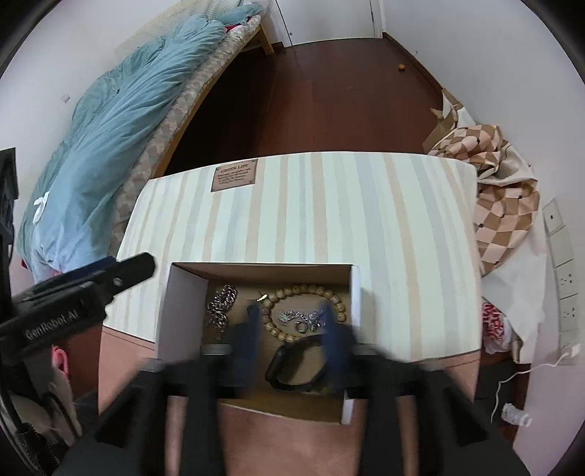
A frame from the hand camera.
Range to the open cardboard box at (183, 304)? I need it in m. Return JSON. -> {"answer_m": 0.218}
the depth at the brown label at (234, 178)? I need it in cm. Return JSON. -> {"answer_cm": 31.8}
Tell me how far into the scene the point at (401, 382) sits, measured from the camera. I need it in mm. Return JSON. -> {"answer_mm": 58}
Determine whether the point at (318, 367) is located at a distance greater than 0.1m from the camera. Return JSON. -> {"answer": true}
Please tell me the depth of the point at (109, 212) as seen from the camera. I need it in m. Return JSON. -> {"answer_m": 0.371}
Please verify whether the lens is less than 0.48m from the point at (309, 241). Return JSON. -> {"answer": true}
